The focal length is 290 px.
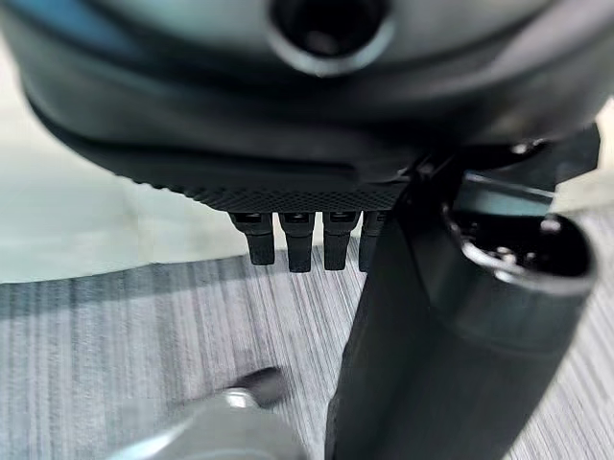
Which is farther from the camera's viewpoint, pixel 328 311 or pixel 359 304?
pixel 328 311

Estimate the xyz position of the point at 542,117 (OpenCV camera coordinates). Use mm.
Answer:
(42, -23, 55)

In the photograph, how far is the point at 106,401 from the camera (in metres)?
0.510

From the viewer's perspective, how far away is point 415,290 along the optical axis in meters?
0.064

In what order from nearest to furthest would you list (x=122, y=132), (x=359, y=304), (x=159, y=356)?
1. (x=122, y=132)
2. (x=359, y=304)
3. (x=159, y=356)

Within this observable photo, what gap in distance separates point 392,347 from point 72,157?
384 millimetres

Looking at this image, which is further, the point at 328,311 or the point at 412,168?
the point at 328,311

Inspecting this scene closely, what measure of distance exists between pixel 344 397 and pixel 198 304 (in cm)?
57.9

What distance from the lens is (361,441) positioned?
0.084 metres

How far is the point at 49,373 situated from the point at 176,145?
673 millimetres

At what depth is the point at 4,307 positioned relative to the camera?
0.508 m

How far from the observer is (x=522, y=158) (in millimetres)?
60

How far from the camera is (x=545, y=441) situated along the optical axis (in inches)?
23.86

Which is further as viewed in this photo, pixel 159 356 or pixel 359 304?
pixel 159 356

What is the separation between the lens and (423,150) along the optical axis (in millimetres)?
62

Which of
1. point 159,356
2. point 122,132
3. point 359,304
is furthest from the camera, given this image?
point 159,356

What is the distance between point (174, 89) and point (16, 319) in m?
0.709

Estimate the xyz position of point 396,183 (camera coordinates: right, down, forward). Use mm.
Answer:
(20, -15, 76)

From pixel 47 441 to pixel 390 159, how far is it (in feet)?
2.296

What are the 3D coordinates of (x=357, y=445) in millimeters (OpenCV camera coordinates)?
(11, 60, 86)

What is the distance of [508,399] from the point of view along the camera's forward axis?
0.064 meters

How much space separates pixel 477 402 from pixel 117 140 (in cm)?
9.6

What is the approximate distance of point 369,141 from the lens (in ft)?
0.196
